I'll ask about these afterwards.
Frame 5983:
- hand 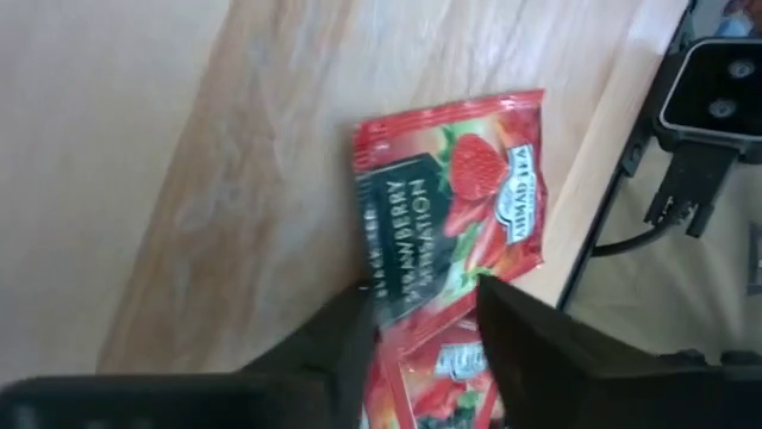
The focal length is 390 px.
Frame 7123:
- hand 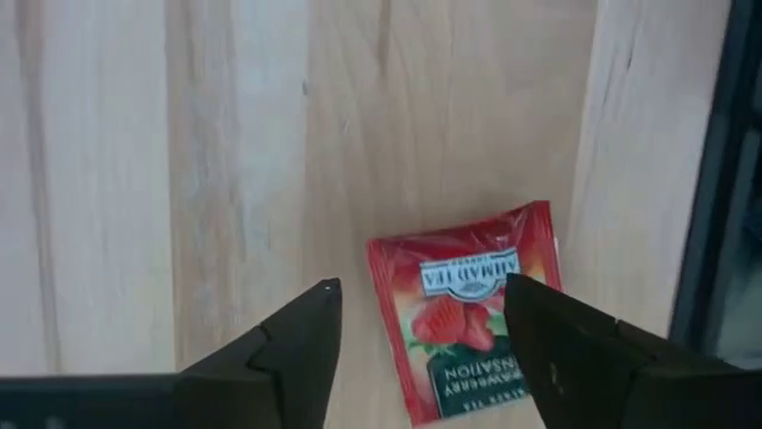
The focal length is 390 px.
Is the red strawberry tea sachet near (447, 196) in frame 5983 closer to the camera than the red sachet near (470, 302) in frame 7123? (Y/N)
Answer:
Y
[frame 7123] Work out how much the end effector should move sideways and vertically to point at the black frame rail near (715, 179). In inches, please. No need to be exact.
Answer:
4 to the right and 1 up
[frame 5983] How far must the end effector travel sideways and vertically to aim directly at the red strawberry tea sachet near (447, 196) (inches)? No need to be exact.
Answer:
0 to the right and 1 up
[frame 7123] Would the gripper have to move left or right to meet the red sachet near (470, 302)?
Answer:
right
